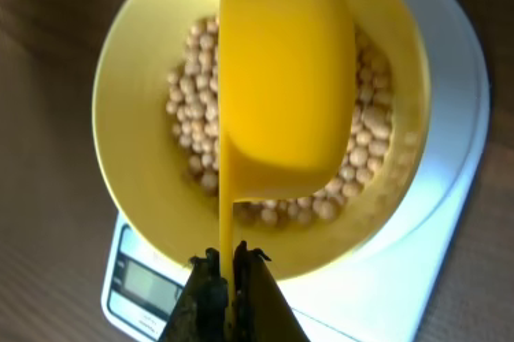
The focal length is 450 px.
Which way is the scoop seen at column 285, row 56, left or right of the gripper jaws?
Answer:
right
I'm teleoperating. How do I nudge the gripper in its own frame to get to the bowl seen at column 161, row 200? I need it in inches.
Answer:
left by 0.9 inches, down by 1.0 inches, forward by 3.0 inches
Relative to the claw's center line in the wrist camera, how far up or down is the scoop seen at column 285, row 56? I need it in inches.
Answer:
up by 1.9 inches
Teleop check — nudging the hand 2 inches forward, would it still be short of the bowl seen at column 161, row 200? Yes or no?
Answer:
yes
